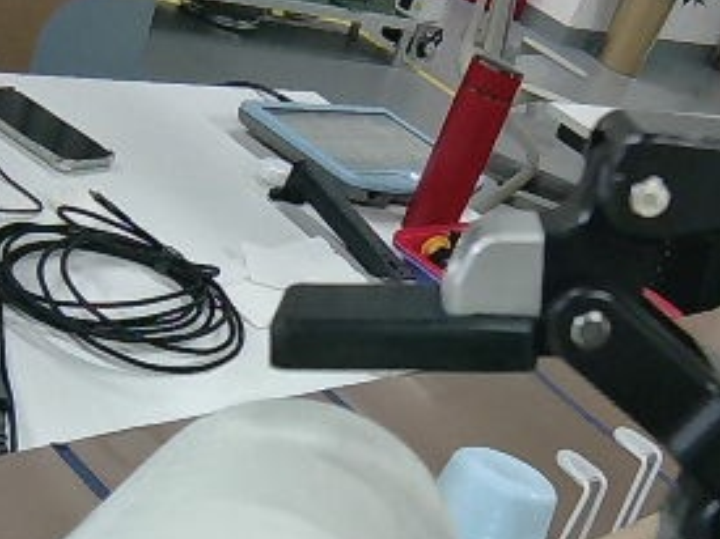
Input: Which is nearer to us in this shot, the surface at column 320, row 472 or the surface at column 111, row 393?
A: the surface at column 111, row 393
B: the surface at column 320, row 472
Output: B: the surface at column 320, row 472
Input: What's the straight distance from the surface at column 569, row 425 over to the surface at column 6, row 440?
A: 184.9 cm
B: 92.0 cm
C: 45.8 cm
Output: C: 45.8 cm
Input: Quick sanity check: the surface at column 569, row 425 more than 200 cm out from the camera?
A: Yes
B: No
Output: B: No
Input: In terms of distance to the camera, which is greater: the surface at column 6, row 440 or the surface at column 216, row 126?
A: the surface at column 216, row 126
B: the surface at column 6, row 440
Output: A: the surface at column 216, row 126
